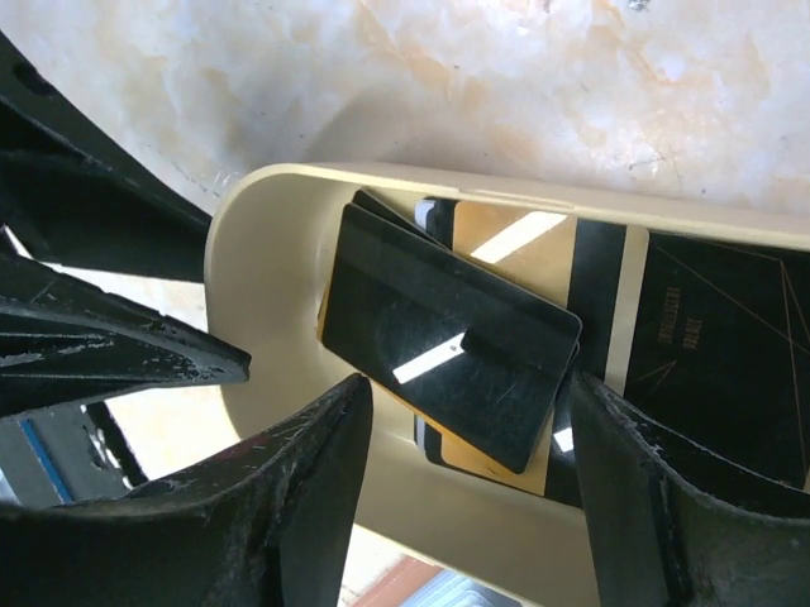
(1) Camera view: the black VIP card at 747,309 left or right of the gripper?
Solution: right
